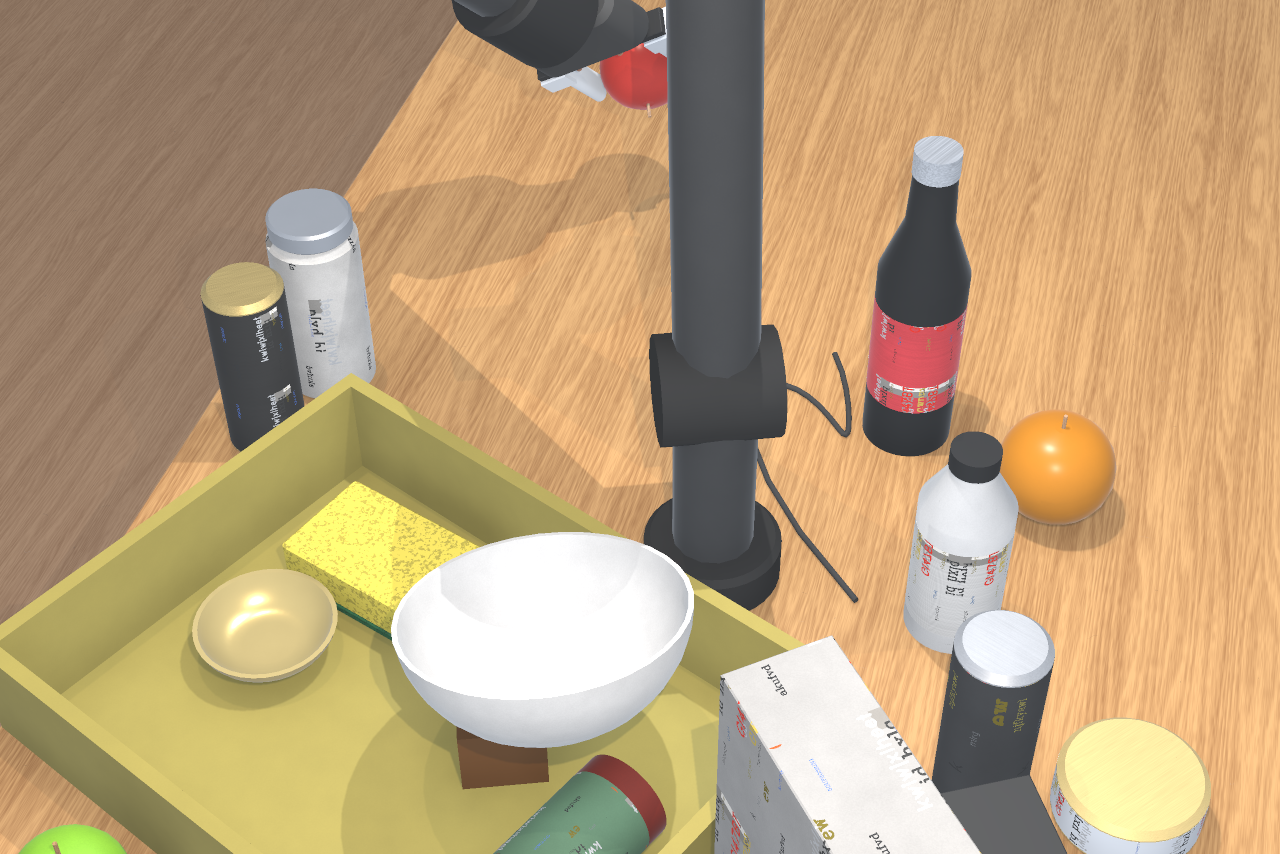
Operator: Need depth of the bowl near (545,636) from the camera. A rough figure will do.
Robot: 1.1 m.
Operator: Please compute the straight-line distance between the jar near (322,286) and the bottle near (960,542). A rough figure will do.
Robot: 0.5 m.
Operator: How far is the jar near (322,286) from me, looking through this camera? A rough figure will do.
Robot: 1.3 m.
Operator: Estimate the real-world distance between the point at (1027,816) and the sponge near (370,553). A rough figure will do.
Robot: 0.4 m.
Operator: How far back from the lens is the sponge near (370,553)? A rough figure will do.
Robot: 1.2 m.
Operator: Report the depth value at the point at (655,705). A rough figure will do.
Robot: 1.2 m.
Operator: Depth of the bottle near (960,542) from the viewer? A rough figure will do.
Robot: 1.1 m.
